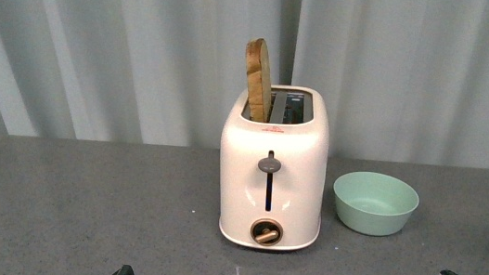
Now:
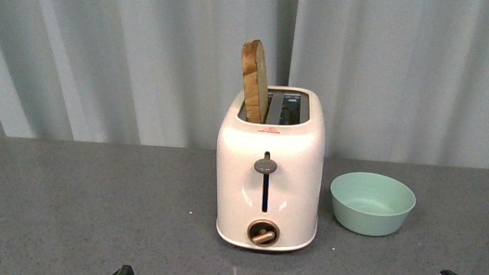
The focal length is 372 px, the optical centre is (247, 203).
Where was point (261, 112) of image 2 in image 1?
[264, 111]
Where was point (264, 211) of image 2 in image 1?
[268, 210]
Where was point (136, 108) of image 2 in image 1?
[139, 106]
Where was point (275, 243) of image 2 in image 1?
[278, 243]
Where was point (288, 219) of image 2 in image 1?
[291, 218]
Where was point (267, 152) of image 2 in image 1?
[271, 151]
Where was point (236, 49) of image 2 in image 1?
[239, 48]
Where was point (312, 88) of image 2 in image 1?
[315, 88]
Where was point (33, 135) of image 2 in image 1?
[36, 133]
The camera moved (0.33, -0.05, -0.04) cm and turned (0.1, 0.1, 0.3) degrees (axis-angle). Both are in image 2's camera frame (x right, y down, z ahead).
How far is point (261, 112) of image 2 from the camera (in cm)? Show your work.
In image 1: (264, 111)
Lens distortion: small
With the camera's turn undone = (264, 111) rotated by (-0.1, -0.1, -0.3) degrees = (263, 112)
Shift in x = 263 − 261 = 2 px, too small to triangulate
Estimated depth ≈ 45.7 cm
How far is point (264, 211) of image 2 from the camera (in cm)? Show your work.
In image 1: (268, 210)
Lens distortion: small
With the camera's turn undone = (268, 210) rotated by (-0.1, -0.1, -0.3) degrees = (267, 211)
Shift in x = 267 − 264 = 3 px, too small to triangulate
Estimated depth ≈ 43.5 cm
